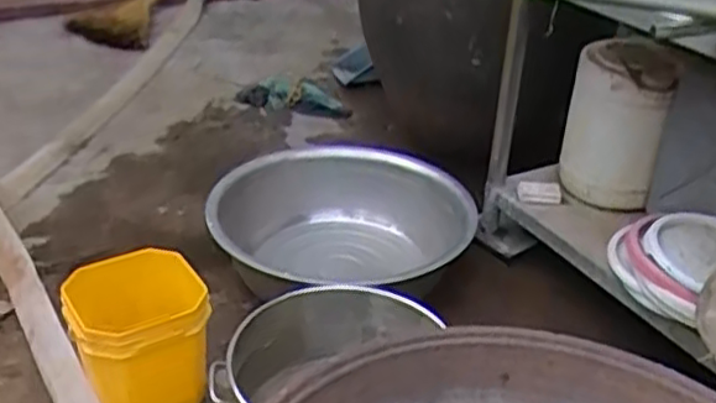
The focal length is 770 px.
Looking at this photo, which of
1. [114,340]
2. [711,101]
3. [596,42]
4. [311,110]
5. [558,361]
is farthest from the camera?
[311,110]

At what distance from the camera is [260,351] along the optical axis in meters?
1.446

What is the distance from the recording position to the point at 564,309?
2.043 meters

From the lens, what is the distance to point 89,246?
77.63 inches

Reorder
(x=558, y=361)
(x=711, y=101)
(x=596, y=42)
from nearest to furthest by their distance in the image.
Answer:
(x=558, y=361)
(x=711, y=101)
(x=596, y=42)

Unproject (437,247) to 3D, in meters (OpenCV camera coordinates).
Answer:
(0.210, 0.123, 2.045)

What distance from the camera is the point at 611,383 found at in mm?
1163

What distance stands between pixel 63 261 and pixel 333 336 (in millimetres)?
886

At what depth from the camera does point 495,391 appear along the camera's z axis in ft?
3.896

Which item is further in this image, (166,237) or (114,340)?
(166,237)

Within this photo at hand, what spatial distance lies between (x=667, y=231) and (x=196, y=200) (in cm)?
132.3

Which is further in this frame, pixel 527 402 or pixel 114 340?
pixel 114 340

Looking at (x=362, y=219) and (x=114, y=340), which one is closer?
(x=114, y=340)

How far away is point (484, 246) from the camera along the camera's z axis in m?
2.042

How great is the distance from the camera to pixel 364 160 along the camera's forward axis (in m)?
1.997

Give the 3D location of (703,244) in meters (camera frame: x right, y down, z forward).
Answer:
(0.741, 0.092, 1.659)

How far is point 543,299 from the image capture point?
2.050 metres

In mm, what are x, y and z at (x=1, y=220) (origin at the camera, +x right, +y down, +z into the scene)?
(-901, 49, 1954)

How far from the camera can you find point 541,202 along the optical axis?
191.4cm

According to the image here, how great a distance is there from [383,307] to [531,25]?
0.706 metres

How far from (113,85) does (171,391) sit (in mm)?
1378

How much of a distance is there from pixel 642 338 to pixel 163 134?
1.509 metres

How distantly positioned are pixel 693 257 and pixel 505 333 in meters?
0.615
